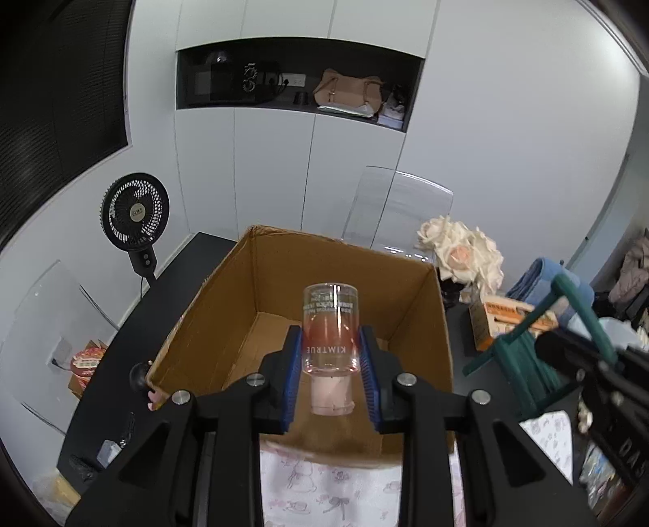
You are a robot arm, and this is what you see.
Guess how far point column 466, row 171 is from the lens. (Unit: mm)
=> 1004
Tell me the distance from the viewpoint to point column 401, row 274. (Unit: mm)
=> 363
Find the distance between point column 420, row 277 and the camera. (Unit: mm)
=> 359
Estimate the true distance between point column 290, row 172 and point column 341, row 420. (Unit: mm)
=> 1133
